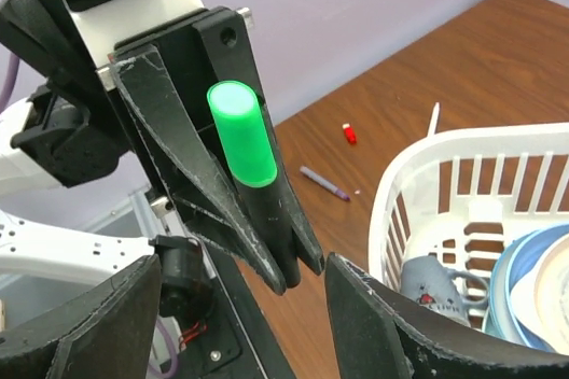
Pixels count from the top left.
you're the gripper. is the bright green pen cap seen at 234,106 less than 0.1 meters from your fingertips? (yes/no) yes
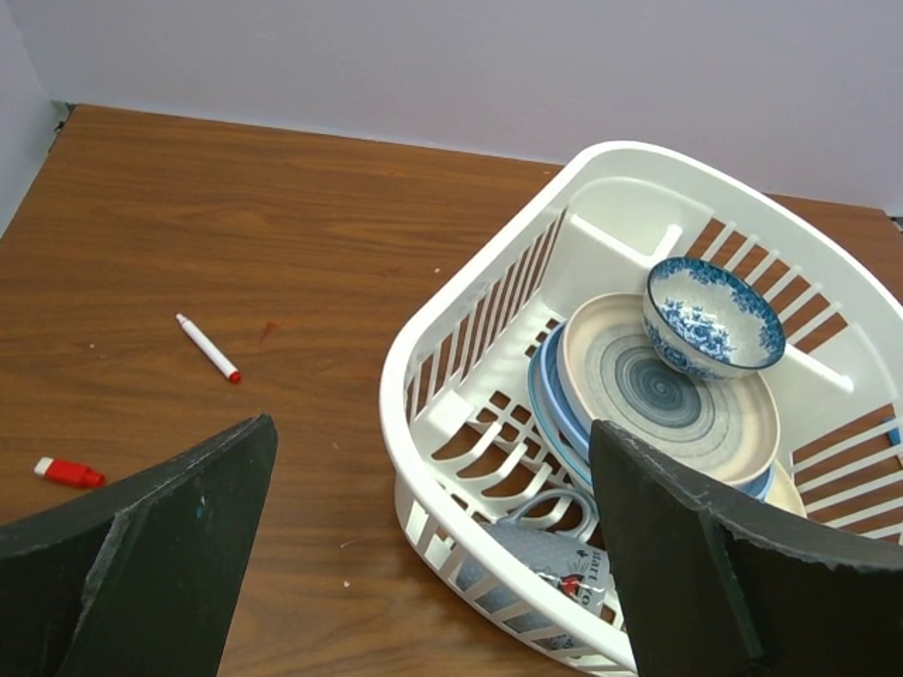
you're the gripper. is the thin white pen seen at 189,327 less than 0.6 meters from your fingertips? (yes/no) yes
